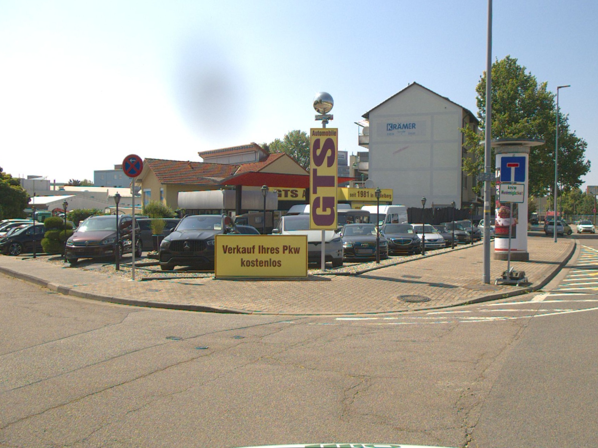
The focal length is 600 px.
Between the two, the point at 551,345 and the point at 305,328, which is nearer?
the point at 551,345

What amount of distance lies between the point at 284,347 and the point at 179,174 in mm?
48654

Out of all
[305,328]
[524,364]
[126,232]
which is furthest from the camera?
[126,232]

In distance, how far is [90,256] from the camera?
69.6 feet

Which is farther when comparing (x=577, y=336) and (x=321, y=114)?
(x=321, y=114)

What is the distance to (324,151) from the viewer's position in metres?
16.2

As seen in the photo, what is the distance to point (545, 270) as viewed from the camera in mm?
18352

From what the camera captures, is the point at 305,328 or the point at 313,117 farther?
the point at 313,117

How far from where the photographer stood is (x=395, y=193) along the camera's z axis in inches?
2550

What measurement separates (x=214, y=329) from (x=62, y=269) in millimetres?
13621

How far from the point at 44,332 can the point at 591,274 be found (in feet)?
50.3

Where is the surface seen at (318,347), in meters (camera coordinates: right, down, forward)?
(0.25, 1.50, 7.72)

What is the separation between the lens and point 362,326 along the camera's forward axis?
958 centimetres

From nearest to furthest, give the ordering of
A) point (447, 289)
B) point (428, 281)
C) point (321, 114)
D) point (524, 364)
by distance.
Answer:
1. point (524, 364)
2. point (447, 289)
3. point (428, 281)
4. point (321, 114)

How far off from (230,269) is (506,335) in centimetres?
851

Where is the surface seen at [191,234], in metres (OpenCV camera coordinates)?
(-3.23, 0.30, 18.26)

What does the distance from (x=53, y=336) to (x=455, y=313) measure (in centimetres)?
668

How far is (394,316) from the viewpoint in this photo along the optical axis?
10.9 m

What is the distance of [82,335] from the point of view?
855 centimetres

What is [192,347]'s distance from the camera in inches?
306

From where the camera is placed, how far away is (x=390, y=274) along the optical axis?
51.1ft

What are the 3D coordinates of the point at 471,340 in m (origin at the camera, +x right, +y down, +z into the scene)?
(2.35, 1.52, 8.16)

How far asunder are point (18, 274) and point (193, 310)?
9.62 meters
